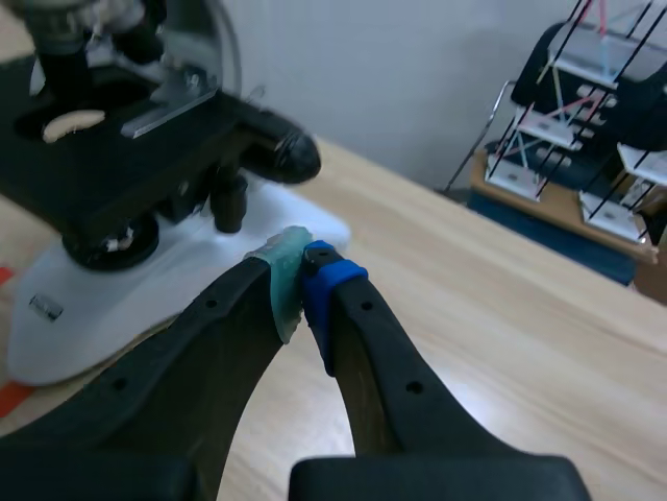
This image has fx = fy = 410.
Q: What depth does the camera see the point at (568,446) at in centimeters? Just the number.
A: 36.0
Q: What depth does the camera see the point at (235,168) at in centimeters? Just the number.
A: 29.1
Q: What depth does the camera see the microscope at pixel (95,292) at in centimeters? Just the number.
A: 28.6
Q: What depth does the camera see the point at (46,233) at in centimeters? Just the number.
A: 38.8
Q: What depth does the camera see the point at (227,231) at in centimeters? Just the number.
A: 33.2
Q: What depth does the camera see the point at (208,318) at in centimeters? Just the number.
A: 8.3
Q: The point at (559,60) is it farther from camera than the point at (436,95)?
A: No.
